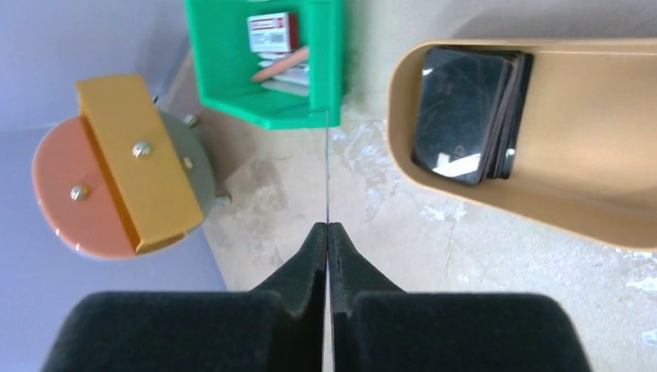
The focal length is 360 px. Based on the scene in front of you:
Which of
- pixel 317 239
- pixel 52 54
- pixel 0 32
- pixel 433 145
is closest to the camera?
pixel 317 239

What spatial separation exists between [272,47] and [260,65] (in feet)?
0.170

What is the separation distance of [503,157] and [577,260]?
8.7 centimetres

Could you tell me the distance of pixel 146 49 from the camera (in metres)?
0.596

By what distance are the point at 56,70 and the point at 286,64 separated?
431 millimetres

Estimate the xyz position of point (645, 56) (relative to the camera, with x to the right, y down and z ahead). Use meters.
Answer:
(0.163, -0.067, 0.181)

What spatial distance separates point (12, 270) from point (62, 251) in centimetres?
7.8

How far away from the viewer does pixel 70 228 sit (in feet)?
1.573

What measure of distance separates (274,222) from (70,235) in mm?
275

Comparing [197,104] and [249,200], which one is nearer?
[249,200]

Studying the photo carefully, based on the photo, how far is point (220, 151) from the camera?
60.4cm

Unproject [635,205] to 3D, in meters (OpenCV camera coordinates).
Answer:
(0.179, 0.011, 0.203)

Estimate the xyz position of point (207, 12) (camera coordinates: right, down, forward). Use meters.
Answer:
(-0.126, -0.181, 0.373)

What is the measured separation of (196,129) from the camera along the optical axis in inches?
25.49

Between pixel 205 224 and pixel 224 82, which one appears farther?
pixel 205 224

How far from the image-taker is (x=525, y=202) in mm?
227

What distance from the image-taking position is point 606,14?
19.1cm

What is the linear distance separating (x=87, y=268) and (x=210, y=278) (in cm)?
25.0

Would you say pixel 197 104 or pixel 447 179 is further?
pixel 197 104

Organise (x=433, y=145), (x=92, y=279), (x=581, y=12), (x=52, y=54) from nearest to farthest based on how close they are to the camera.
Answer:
(x=581, y=12), (x=433, y=145), (x=52, y=54), (x=92, y=279)

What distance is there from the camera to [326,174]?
1.352 feet

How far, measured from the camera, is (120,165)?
17.27 inches

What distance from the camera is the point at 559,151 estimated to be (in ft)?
0.735
